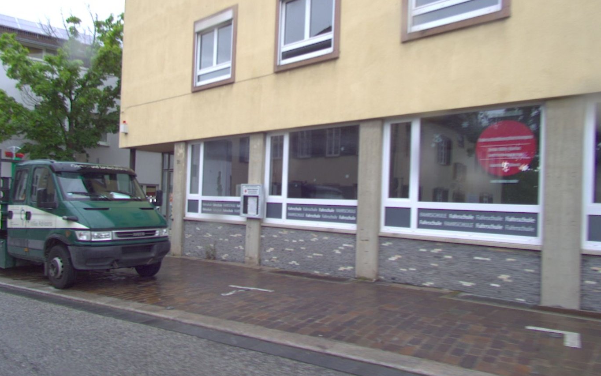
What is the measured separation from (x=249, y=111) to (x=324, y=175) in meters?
7.01

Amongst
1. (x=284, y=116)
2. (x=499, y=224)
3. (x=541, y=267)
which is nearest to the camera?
(x=541, y=267)

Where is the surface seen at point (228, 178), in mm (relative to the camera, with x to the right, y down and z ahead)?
(-2281, -279, 13706)

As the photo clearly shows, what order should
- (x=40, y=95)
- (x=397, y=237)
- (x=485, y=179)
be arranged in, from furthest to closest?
(x=40, y=95) > (x=485, y=179) > (x=397, y=237)

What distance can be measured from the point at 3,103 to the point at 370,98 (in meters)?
15.4

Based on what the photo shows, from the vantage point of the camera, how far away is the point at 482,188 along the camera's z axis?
44.4 feet

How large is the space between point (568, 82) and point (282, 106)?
5.33 meters

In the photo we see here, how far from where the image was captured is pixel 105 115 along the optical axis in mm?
20020

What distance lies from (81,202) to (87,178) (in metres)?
2.79

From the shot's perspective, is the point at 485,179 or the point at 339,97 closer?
the point at 339,97

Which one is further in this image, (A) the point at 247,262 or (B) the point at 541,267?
(A) the point at 247,262

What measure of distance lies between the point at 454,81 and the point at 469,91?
1.08 feet

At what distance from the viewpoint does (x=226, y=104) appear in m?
11.0

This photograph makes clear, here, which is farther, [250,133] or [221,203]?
[221,203]

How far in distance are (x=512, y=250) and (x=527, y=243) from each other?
0.73 feet

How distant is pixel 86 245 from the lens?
6.76 metres

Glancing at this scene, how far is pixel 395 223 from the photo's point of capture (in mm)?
8251

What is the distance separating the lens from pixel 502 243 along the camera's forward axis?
7.03 m

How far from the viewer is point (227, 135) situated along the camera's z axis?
11.0m

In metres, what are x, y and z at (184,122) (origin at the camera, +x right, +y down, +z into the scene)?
(-3.26, -1.80, 12.14)

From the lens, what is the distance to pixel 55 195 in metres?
8.17

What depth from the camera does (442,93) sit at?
757cm

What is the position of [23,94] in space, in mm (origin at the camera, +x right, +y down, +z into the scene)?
(-13363, -4394, 20120)
